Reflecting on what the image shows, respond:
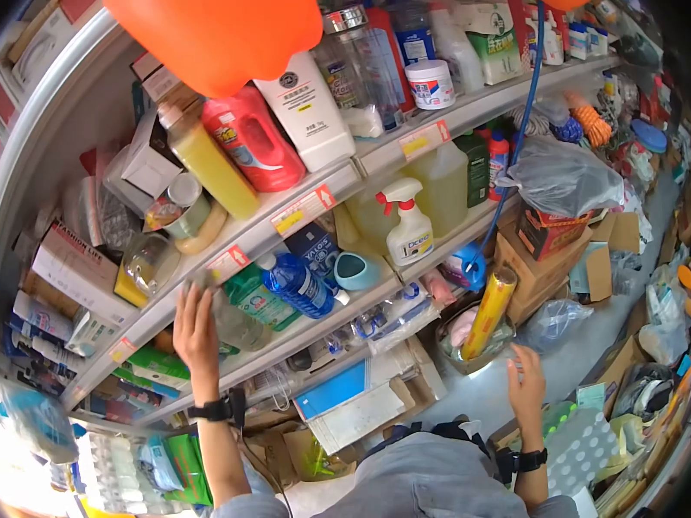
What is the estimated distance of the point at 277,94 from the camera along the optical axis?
0.888ft

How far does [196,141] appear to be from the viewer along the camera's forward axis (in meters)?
0.281

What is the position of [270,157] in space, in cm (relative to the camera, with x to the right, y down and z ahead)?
(-10.0, -14.0, 33.3)

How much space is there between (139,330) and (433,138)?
24.51 inches

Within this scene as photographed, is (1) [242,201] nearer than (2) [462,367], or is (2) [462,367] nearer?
(1) [242,201]

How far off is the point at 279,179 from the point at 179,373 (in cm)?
57.9

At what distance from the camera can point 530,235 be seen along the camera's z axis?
25.23 inches

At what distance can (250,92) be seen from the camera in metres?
0.262

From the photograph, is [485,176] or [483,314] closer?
[485,176]

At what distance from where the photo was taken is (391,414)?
2.745 feet

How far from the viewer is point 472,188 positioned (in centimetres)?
60.6

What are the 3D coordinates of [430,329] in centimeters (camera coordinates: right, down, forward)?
(46.6, 37.6, 135.4)

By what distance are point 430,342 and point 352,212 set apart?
1.018 meters

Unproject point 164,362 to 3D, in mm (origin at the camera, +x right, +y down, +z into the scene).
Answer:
(-437, 250, 498)

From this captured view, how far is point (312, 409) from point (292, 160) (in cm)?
94.9

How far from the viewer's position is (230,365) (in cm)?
65.1

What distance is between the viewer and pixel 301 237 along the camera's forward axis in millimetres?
590

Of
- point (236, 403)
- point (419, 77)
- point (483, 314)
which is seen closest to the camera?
point (419, 77)

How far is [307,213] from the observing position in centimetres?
38.2

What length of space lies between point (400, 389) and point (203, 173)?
3.125ft

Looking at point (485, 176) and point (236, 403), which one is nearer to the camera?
point (236, 403)

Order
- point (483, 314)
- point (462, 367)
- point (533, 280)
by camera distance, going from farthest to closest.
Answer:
point (462, 367) → point (483, 314) → point (533, 280)

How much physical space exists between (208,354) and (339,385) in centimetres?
74.3
